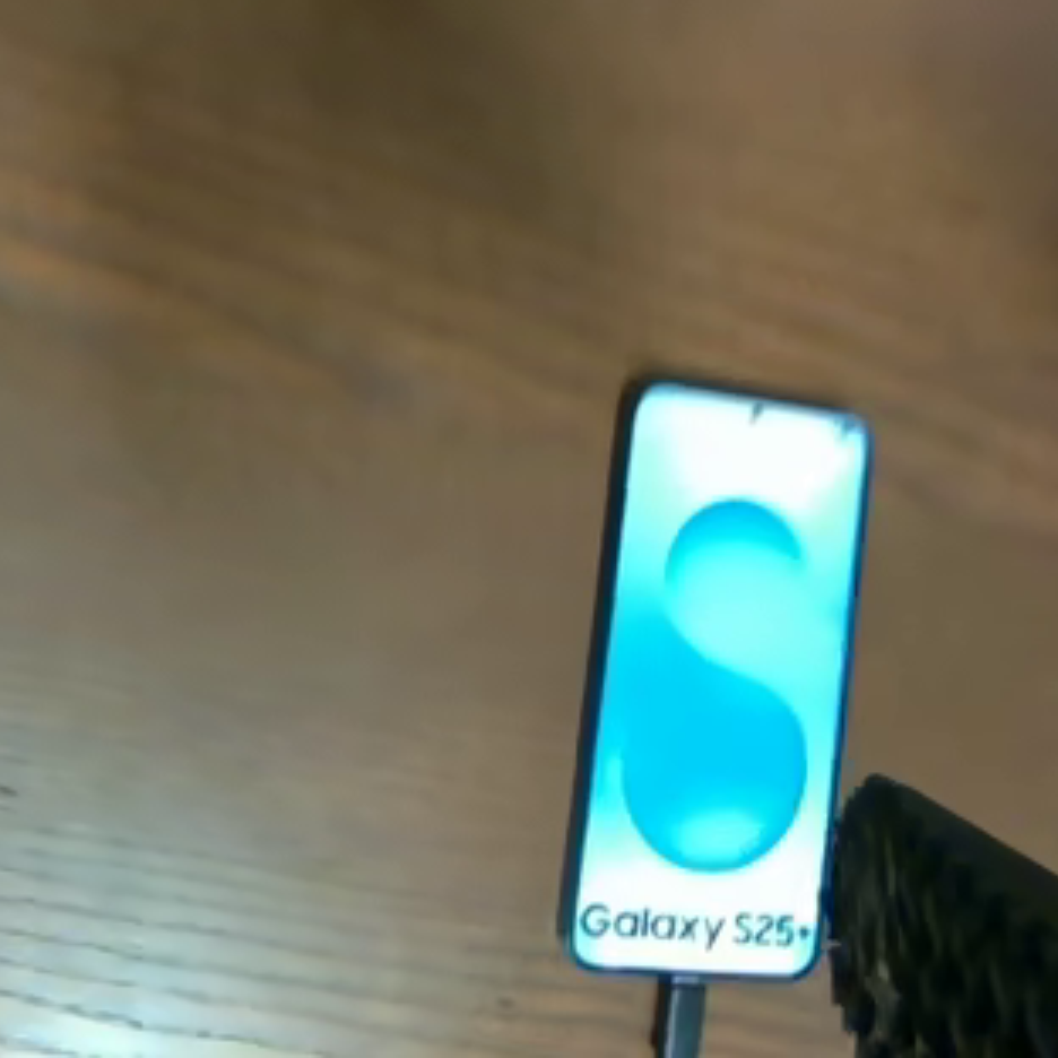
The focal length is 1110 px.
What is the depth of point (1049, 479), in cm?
33.8
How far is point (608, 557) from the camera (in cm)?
29.9
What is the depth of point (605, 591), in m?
0.30
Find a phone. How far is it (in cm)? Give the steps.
Position in the image: (740, 479)
Opposite edges: (684, 976), (747, 393)
Size in pixels = sqrt((747 - 684)**2 + (976 - 393)**2) = 586 px
True size ~ 15.9 cm
Distance from the camera = focal length * true size / size in pixels = 1110 * 15.9 / 586 = 30.1 cm
